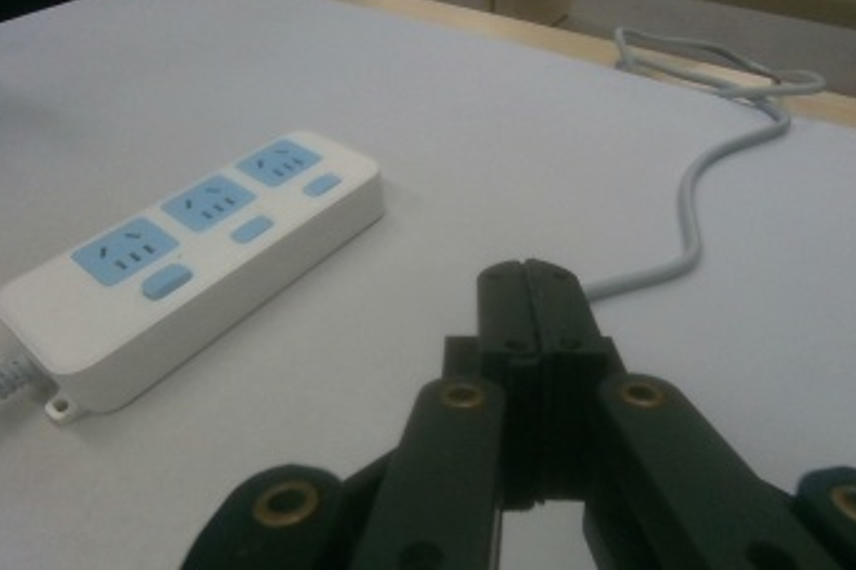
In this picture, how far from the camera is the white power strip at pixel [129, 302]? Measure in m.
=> 0.216
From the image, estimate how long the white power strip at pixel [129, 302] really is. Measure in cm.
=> 15.8
